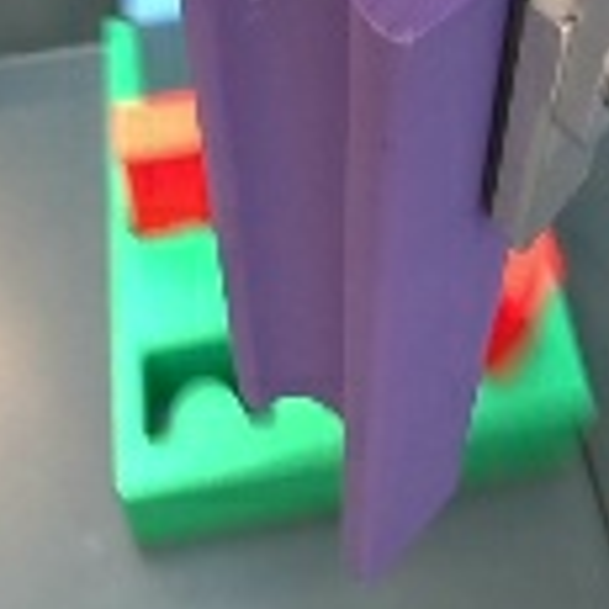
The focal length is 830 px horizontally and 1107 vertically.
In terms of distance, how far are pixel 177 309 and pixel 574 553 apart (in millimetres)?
224

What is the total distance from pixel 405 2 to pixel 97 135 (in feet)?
1.494

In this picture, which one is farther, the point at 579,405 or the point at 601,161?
the point at 601,161

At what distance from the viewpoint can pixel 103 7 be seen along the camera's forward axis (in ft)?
1.798

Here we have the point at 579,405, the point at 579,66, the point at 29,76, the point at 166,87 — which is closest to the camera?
the point at 579,66

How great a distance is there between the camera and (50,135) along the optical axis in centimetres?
53.0

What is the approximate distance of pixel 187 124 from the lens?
15.95 inches

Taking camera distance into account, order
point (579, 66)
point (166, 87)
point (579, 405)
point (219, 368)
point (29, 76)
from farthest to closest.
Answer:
point (29, 76), point (166, 87), point (219, 368), point (579, 405), point (579, 66)

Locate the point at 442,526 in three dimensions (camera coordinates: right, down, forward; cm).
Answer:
(7.1, 8.5, 43.2)

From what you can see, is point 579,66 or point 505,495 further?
point 505,495

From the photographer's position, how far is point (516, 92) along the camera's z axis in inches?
4.53

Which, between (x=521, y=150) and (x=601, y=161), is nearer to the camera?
(x=521, y=150)

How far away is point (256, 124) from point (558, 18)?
81 millimetres

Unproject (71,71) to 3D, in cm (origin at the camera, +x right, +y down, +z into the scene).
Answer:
(-15.5, -11.7, 55.0)

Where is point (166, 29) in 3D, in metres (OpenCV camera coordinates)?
(-0.074, -0.112, 0.441)

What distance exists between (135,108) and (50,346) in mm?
123

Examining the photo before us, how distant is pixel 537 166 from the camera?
12.2cm

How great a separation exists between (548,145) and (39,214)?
0.434 m

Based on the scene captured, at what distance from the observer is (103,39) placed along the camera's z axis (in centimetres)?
56.2

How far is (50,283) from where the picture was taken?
0.487 metres

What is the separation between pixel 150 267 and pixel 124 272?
1.4 centimetres

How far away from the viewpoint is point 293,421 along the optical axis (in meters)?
0.399

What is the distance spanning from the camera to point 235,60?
0.158m
